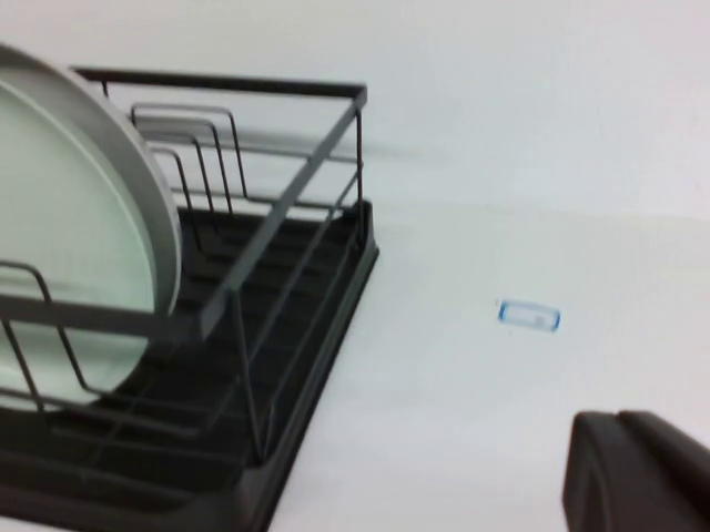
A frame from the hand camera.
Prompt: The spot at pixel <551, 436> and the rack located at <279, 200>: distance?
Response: roughly 19.5 cm

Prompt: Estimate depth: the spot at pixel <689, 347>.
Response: roughly 42.2 cm

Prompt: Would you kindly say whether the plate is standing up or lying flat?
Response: The plate is standing up on its edge.

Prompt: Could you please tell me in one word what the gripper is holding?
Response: Nothing

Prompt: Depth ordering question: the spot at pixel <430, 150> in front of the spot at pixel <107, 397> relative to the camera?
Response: nope

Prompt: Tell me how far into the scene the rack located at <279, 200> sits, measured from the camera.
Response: roughly 30.5 cm

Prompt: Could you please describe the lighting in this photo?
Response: Bright and fairly even

